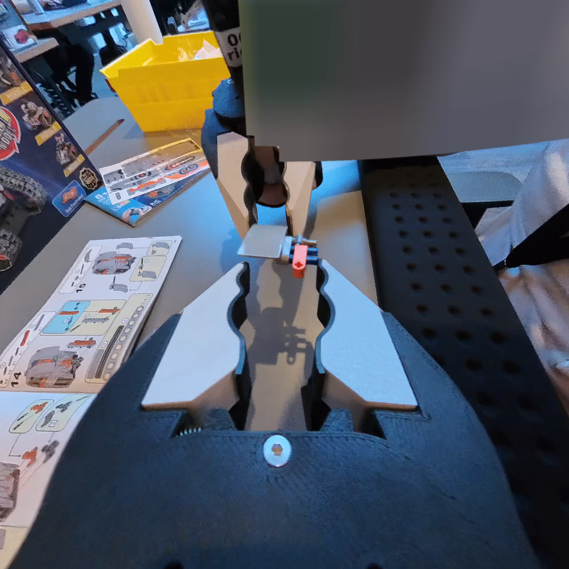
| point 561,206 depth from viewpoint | 6.6 inches |
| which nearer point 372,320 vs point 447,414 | point 447,414 |
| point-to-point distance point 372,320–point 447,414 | 1.4 inches |
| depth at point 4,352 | 8.6 inches |
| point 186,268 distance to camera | 10.6 inches |
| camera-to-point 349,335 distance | 3.3 inches |
